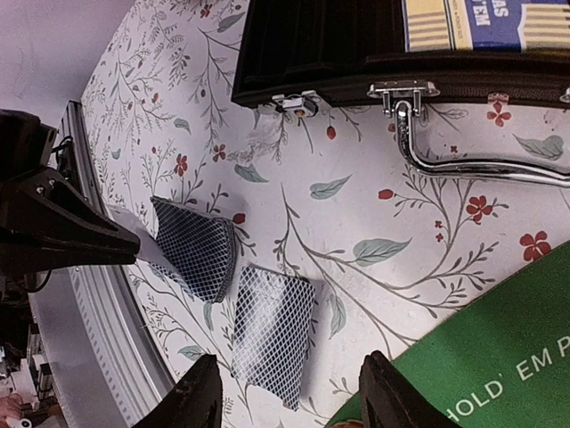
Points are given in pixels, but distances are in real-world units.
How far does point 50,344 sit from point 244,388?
0.603 meters

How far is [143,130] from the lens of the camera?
286mm

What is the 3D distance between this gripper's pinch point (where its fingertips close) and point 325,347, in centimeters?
8.0

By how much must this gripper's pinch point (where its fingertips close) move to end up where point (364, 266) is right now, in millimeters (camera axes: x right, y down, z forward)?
(41, -23, 64)

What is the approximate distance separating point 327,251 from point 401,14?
0.138 meters

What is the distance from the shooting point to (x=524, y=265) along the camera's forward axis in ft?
0.371

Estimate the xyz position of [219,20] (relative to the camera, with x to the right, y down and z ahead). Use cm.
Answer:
(-6.2, -17.7, 23.9)

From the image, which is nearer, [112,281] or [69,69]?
[112,281]

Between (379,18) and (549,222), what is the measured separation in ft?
0.462

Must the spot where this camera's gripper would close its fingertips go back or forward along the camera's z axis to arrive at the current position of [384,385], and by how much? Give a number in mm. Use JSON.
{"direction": "back", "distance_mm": 22}

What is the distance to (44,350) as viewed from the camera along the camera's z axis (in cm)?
53.6

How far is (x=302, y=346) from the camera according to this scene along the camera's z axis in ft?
0.532

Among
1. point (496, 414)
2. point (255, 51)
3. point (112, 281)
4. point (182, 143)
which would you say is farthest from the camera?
point (112, 281)

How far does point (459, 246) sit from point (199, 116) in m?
0.212

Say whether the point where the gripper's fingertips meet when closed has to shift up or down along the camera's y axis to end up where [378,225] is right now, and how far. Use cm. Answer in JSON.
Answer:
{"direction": "up", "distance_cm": 4.5}

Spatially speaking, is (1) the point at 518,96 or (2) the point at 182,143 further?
(2) the point at 182,143

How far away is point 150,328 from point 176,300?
0.058 meters

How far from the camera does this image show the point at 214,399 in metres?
0.085

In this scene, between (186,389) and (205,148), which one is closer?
(186,389)

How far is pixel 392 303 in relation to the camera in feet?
0.486

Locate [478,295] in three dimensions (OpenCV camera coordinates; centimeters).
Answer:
(9.4, 4.1, 12.4)

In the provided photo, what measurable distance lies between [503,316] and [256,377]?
15.9 cm

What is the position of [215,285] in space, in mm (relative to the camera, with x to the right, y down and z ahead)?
(-48, 49, 197)

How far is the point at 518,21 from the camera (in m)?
0.092

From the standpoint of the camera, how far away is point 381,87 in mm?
128

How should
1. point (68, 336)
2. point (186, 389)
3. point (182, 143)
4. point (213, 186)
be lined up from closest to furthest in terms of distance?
point (186, 389) → point (213, 186) → point (182, 143) → point (68, 336)

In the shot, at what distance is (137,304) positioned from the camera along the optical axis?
27.4 cm
